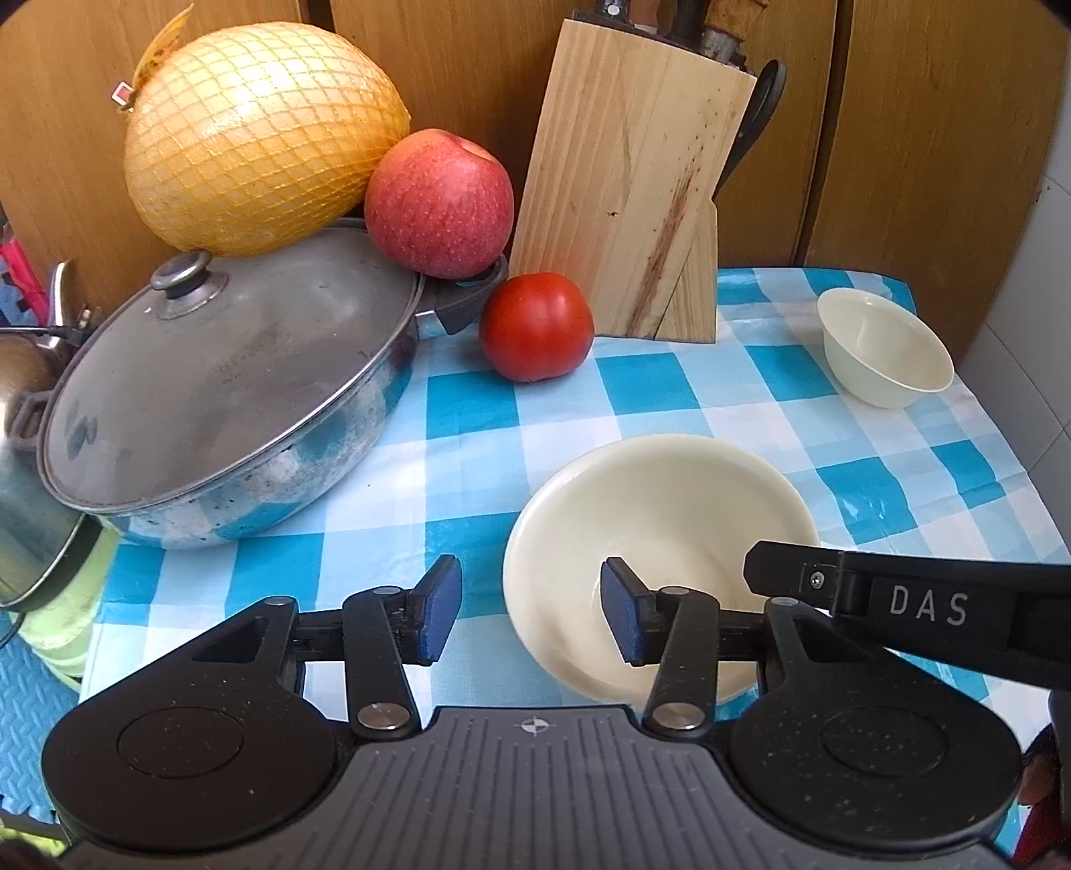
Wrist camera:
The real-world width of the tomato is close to 0.070 m.
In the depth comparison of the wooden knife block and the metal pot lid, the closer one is the metal pot lid.
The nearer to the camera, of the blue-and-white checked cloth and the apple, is the apple.
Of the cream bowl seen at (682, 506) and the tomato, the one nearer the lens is the cream bowl.
